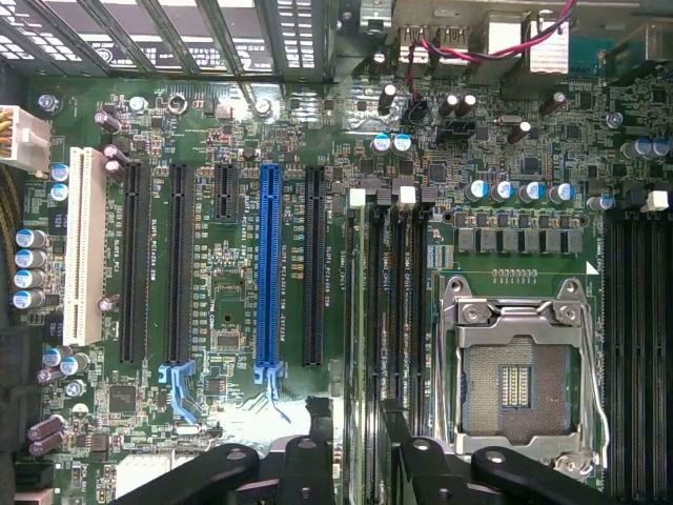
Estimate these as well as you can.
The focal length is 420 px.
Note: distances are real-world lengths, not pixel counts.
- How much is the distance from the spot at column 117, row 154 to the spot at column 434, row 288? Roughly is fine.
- roughly 157 millimetres
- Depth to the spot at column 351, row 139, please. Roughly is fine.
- roughly 197 millimetres
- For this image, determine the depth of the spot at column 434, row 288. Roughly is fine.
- roughly 196 millimetres
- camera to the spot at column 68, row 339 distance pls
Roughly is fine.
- roughly 176 millimetres
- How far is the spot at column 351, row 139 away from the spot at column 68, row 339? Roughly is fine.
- roughly 154 millimetres
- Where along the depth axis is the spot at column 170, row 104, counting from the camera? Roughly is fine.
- roughly 194 millimetres
